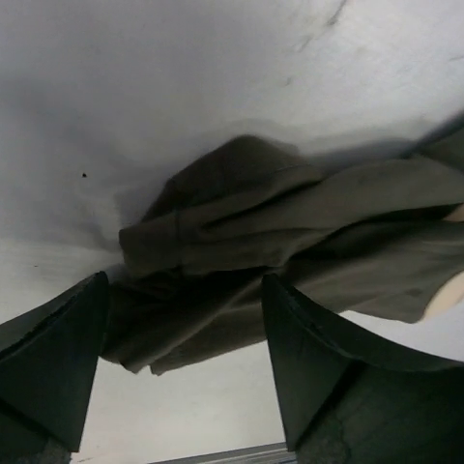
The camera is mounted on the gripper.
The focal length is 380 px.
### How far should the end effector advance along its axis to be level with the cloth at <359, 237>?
23mm.

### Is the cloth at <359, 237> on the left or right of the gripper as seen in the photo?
Right.

